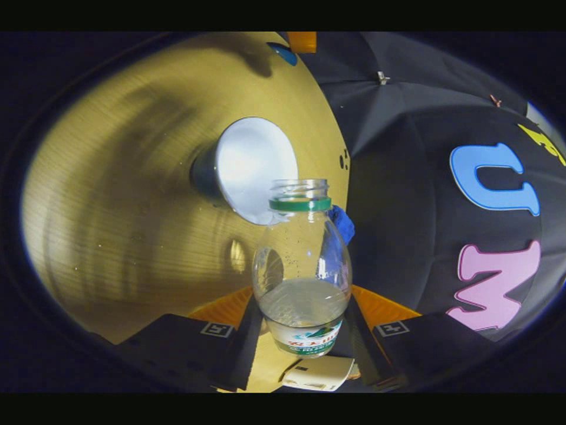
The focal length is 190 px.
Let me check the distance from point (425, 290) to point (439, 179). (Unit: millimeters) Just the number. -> 388
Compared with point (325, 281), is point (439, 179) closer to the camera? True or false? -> false
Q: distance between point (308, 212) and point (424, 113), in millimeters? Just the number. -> 773
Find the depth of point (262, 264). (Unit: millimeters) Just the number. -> 105
